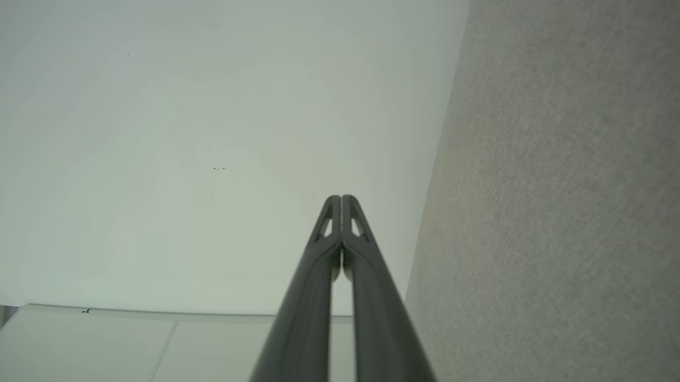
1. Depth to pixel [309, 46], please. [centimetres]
About 52.7 cm
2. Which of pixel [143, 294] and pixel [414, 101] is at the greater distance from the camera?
Pixel [143, 294]
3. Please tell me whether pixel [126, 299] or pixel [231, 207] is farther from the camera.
Pixel [126, 299]
